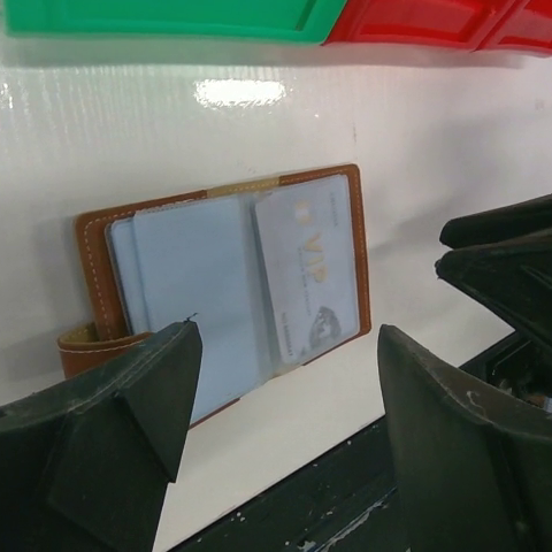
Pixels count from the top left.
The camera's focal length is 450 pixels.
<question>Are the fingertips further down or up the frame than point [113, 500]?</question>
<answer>up</answer>
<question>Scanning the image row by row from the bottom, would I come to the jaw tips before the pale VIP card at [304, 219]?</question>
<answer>yes</answer>
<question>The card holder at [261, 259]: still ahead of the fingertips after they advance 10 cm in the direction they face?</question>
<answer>no</answer>
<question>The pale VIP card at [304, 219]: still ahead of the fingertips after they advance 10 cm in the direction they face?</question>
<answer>no</answer>
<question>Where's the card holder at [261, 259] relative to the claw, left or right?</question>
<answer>left</answer>
